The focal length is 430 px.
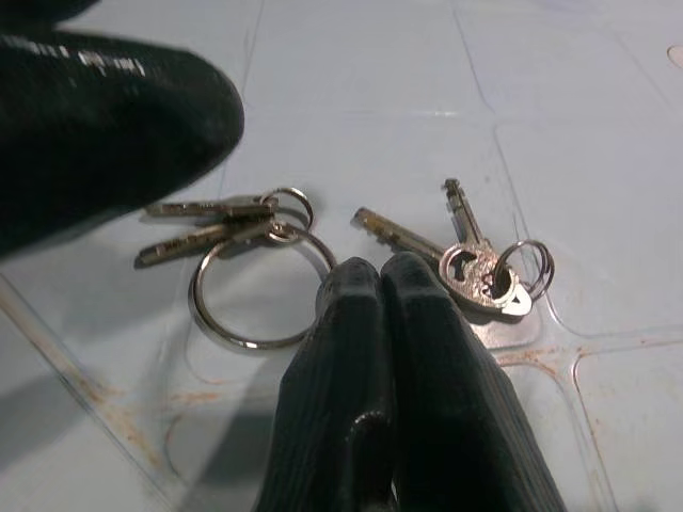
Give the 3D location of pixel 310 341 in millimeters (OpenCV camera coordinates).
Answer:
(-5, 14, 67)

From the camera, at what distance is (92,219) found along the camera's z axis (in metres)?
0.07

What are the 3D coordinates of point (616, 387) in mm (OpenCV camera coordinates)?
(77, 38, 121)

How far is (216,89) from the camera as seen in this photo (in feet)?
0.26

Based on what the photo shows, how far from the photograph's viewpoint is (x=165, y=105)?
7.3 cm

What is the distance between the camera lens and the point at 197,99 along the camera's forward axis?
7.7 centimetres

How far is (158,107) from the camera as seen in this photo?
7.3cm

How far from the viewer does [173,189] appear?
0.08m

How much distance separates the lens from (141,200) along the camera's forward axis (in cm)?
7.9

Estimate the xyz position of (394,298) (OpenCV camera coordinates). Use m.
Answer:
(0.010, 0.008, 0.076)

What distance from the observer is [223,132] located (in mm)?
87

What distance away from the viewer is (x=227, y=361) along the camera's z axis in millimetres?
116
